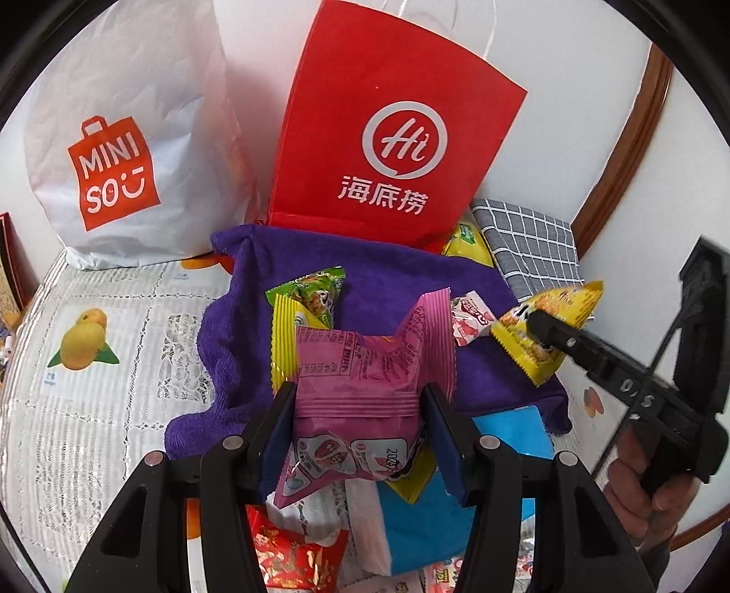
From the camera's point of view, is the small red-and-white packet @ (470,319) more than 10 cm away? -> Yep.
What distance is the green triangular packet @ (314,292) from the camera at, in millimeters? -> The distance from the camera to the green triangular packet @ (314,292) is 204 mm.
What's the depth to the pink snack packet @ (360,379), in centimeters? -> The pink snack packet @ (360,379) lies at roughly 10.3 cm from the camera.
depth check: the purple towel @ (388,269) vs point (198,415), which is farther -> In terms of distance to the camera, between the purple towel @ (388,269) and point (198,415) the larger belongs to the purple towel @ (388,269).
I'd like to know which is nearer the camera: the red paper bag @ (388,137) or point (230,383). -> Out of the red paper bag @ (388,137) and point (230,383), closest to the camera is point (230,383).
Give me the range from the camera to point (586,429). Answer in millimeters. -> Measured from the camera, point (586,429) is 267 mm away.
